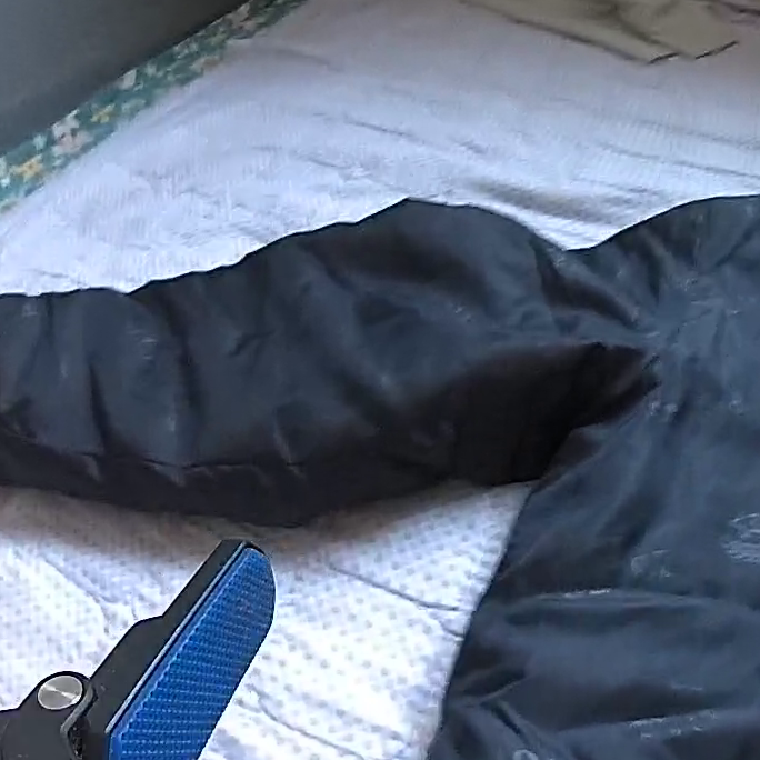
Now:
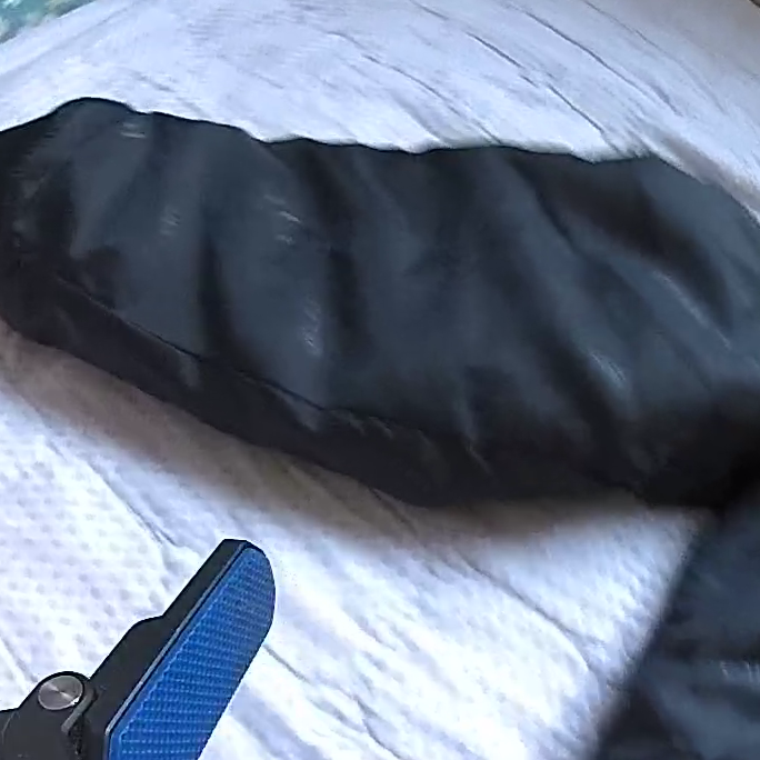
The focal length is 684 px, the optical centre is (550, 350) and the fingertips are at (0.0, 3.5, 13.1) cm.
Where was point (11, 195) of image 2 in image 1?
out of view
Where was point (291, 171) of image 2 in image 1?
[146, 307]
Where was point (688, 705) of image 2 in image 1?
[509, 632]
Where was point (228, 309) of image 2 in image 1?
[110, 415]
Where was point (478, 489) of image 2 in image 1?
[317, 502]
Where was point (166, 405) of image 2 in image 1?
[88, 502]
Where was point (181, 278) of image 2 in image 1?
[77, 404]
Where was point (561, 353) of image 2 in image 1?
[346, 376]
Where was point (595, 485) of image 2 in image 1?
[422, 480]
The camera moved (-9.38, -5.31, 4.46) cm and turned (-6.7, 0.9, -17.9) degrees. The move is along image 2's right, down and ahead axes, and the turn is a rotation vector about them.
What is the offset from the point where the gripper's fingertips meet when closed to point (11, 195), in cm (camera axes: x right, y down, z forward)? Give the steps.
Same point in image 1: out of view, so can't triangulate
Estimated depth: about 21.9 cm
Right of the camera: about -23.0 cm
Down from the camera: about -6.7 cm
From the fingertips = (right, down, depth) - fingertips = (-23.0, -6.7, 21.9) - (0.0, 3.5, 13.1) = (-23.0, -10.2, 8.8) cm
Would closing now pinch that exact spot? no
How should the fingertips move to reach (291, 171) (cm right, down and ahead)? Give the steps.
Same point in image 1: (146, 307)
Lens distortion: too large to triangulate
Estimated depth: about 28.1 cm
Right of the camera: about -11.5 cm
Down from the camera: about -8.0 cm
From the fingertips = (right, down, depth) - fingertips = (-11.5, -8.0, 28.1) - (0.0, 3.5, 13.1) = (-11.5, -11.5, 15.0) cm
Would closing now pinch that exact spot? no
